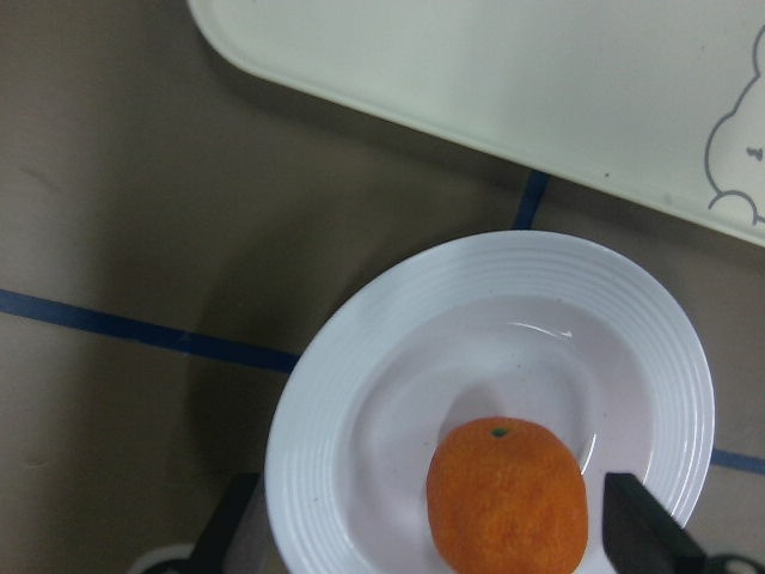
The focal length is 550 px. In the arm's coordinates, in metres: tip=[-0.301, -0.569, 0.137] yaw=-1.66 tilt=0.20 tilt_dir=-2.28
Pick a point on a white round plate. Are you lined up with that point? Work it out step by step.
White round plate: pixel (543, 328)
Where the gripper would land: (376, 364)
Offset right in the image ≈ 0.091 m
Offset up in the image ≈ 0.006 m
Image right, in the arm's axes = (cos(yaw), sin(yaw)) = (cos(-1.66), sin(-1.66)) = (-0.089, -0.996)
Image up, in the arm's axes = (-sin(yaw), cos(yaw)) = (0.996, -0.089)
Move = offset right · image right + offset up · image up = 0.091 · (-0.089, -0.996) + 0.006 · (0.996, -0.089) = (-0.002, -0.091) m
Target = tip + move = (-0.301, -0.569) + (-0.002, -0.091) = (-0.303, -0.660) m
Length of the move = √((-0.002)² + (-0.091)²) = 0.091 m
Lined up (within 0.02 m)? 0.091 ≥ 0.02, so no
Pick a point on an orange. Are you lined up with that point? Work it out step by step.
Orange: pixel (506, 483)
Where the gripper would land: (376, 364)
Offset right in the image ≈ 0.053 m
Offset up in the image ≈ -0.050 m
Image right, in the arm's axes = (cos(yaw), sin(yaw)) = (cos(-1.66), sin(-1.66)) = (-0.089, -0.996)
Image up, in the arm's axes = (-sin(yaw), cos(yaw)) = (0.996, -0.089)
Move = offset right · image right + offset up · image up = 0.053 · (-0.089, -0.996) + (-0.050) · (0.996, -0.089) = (-0.055, -0.048) m
Target = tip + move = (-0.301, -0.569) + (-0.055, -0.048) = (-0.356, -0.617) m
Length of the move = √((-0.055)² + (-0.048)²) = 0.073 m
Lined up (within 0.02 m)? 0.073 ≥ 0.02, so no
